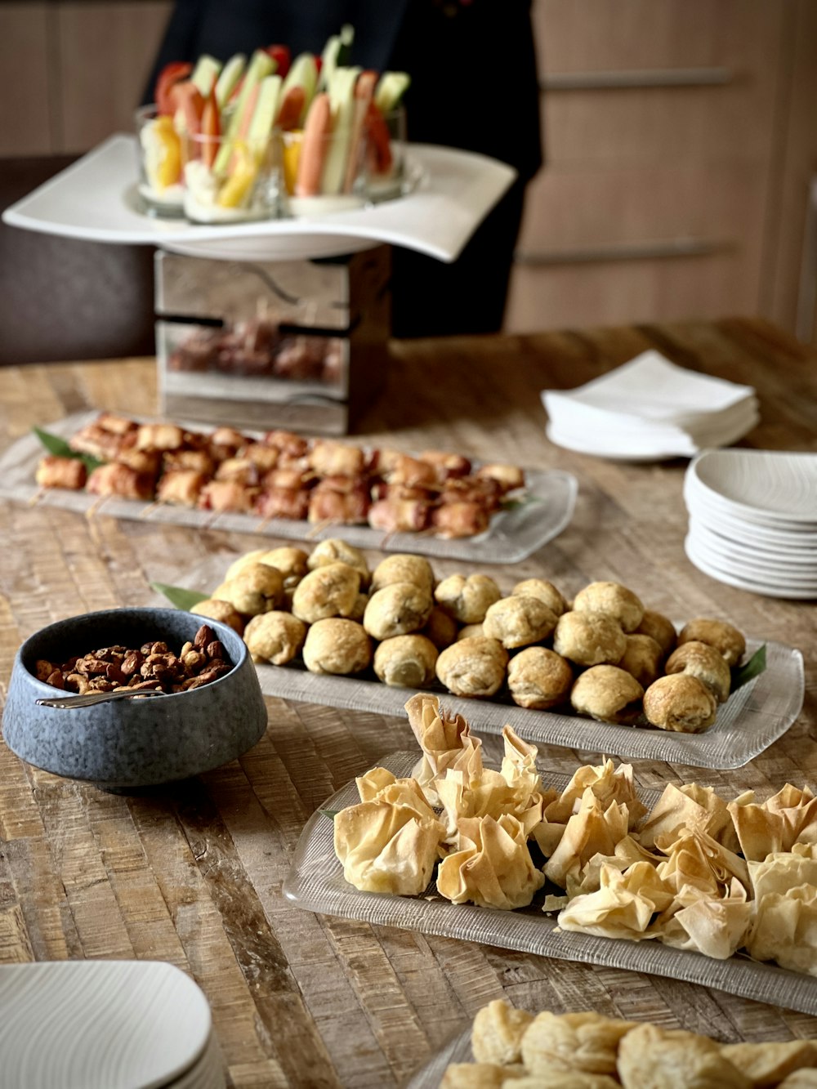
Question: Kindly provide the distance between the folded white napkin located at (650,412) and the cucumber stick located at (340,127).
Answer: Approximately 0.35 m.

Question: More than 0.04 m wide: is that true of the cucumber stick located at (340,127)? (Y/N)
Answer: N

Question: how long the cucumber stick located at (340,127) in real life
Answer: It comes to about 0.10 m.

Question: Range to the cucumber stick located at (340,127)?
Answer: Estimated at 1.76 m.

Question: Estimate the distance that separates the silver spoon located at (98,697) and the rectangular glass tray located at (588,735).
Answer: Straight line: 0.30 m.

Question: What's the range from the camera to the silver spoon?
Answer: About 1.17 m from the camera.

